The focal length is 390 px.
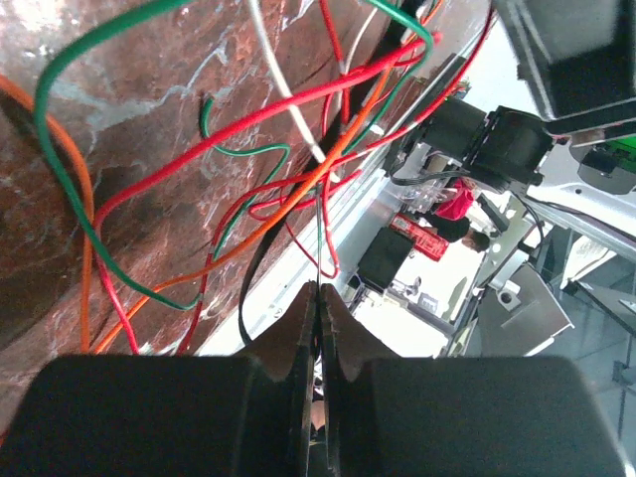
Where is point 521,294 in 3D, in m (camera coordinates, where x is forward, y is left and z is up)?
(0.851, -0.445, -0.120)

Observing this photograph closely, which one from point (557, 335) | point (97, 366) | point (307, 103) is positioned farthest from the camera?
point (557, 335)

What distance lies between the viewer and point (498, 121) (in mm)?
415

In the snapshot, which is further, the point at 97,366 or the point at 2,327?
the point at 2,327

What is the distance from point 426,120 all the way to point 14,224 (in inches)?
16.78

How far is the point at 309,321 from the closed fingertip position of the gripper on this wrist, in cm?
4.8

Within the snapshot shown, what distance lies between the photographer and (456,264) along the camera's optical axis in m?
3.197

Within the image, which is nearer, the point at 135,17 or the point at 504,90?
the point at 135,17

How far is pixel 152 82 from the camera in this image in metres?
0.090

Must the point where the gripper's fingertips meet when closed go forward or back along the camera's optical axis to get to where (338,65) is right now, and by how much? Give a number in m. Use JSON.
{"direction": "forward", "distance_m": 0.028}

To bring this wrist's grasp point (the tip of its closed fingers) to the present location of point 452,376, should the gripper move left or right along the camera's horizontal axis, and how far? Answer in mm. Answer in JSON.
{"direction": "right", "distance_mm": 18}

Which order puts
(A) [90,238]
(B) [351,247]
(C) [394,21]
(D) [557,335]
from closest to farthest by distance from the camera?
(A) [90,238] < (C) [394,21] < (B) [351,247] < (D) [557,335]

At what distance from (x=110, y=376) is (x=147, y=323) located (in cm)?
13.2

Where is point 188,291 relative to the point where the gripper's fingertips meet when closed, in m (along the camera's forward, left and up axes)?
(0.022, 0.051, -0.005)

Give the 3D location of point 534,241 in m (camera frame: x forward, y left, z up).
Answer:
(0.805, -0.448, -0.004)

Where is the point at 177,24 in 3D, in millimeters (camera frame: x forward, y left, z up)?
(87, 32, 49)

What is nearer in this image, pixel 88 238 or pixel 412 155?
pixel 88 238

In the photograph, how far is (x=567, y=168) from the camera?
1.233 feet

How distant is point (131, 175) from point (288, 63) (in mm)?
72

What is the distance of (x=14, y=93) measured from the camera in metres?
0.066

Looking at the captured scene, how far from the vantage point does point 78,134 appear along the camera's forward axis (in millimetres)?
81

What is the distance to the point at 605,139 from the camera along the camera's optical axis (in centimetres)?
12.6

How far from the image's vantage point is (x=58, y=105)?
7.4cm

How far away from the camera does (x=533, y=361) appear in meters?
0.034

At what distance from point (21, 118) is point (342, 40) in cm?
13.4

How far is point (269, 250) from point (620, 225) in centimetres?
34.0
